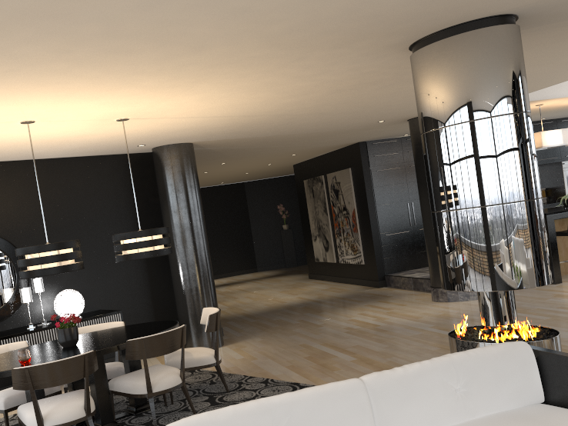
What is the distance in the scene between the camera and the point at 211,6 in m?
3.51

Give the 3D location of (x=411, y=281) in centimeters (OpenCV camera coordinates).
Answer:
(220, 118, 1171)

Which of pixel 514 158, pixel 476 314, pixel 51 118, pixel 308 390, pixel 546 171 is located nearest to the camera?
pixel 308 390

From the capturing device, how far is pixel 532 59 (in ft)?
21.4

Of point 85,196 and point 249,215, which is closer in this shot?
point 85,196

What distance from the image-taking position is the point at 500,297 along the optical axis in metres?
4.86

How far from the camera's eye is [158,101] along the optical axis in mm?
5806

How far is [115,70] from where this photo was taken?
178 inches

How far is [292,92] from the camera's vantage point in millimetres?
6372

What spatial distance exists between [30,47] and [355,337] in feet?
18.4

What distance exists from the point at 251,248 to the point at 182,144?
38.3 ft

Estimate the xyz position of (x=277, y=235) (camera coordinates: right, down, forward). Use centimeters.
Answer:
(-20, 69, 2041)

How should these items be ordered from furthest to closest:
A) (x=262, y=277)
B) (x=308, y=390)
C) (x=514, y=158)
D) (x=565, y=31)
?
(x=262, y=277)
(x=565, y=31)
(x=514, y=158)
(x=308, y=390)

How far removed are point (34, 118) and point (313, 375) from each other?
3.53 m

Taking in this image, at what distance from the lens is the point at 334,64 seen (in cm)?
538

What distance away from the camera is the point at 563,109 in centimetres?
1226

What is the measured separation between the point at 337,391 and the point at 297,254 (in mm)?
17257

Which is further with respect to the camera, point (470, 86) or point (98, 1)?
point (470, 86)

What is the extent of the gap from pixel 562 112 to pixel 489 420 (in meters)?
10.9

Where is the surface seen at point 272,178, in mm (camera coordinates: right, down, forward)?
(-335, -1040, 20424)

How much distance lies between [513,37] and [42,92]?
327 centimetres

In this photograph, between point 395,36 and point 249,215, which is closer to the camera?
point 395,36

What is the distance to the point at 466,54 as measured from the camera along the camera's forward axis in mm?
4660
